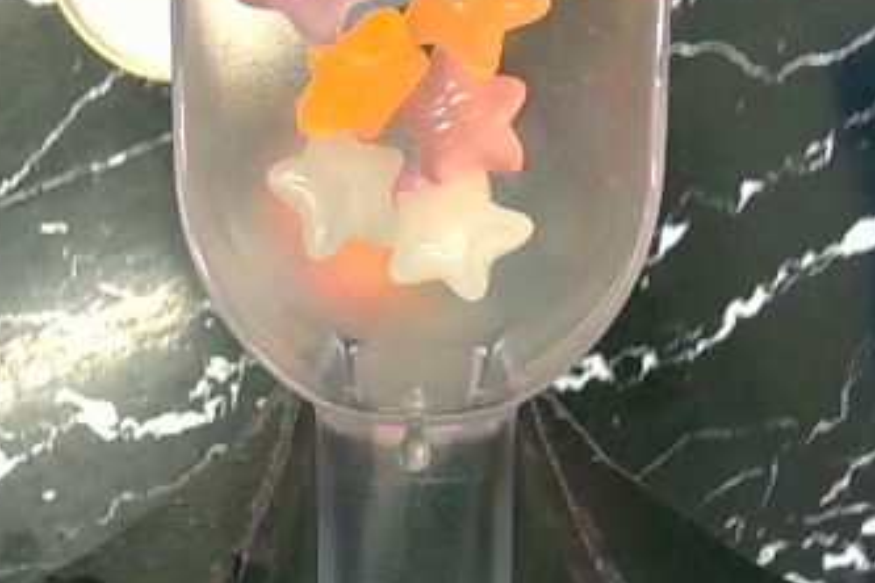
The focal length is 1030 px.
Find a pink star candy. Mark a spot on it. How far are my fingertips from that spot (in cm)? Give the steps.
Where the fingertips would meet: pixel (418, 400), depth ≈ 14.9 cm
Pink star candy: pixel (458, 116), depth ≈ 11.8 cm
Forward = object depth − fingertip depth = 11.8 − 14.9 = -3.1 cm
Right of the fingertips ≈ 0.5 cm
Down from the fingertips ≈ -3.7 cm
Total distance = √(forward² + right² + down²) = √((-3.1)² + 0.5² + (-3.7)²) = 4.9 cm
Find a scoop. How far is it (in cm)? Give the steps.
Pixel: (416, 374)
Edges: (195, 254), (642, 254)
Size in the image = 642 − 195 = 447 px
Physical size ≈ 5.4 cm
Depth = focal length × physical size ÷ size in the image = 1030 × 5.4 ÷ 447 = 12.4 cm
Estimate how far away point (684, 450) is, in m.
0.374
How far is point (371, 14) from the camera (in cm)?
11.7
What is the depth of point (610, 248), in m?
0.123
